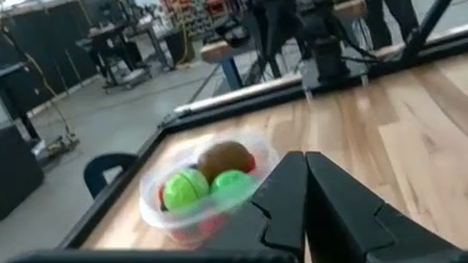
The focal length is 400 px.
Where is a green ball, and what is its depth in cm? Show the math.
Pixel: (186, 189)
Opposite edges: (164, 201), (203, 176)
Span in the image = sqrt((203 - 164)^2 + (201 - 176)^2) = 46 px
True span: about 5.1 cm
Distance from the camera = focal length * true span / span in the image = 400 * 5.1 / 46 = 44.3 cm
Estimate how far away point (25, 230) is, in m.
2.756
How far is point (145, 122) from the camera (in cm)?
394.5
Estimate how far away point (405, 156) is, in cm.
47.4
